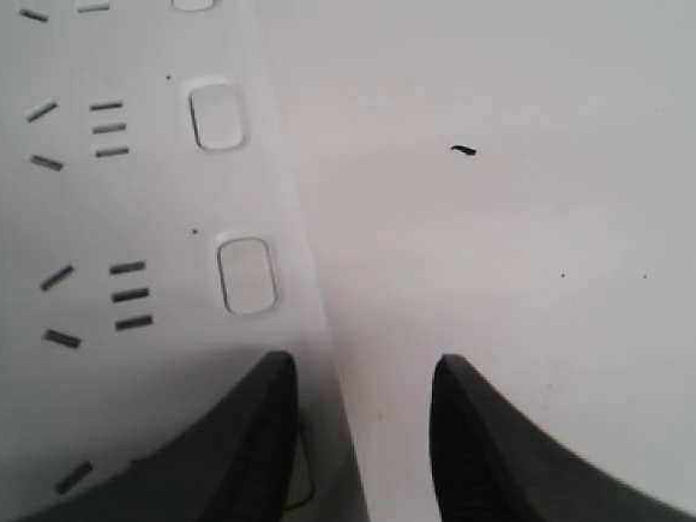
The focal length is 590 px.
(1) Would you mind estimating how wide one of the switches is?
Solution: 1.2 centimetres
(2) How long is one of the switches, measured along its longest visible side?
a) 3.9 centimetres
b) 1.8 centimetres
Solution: b
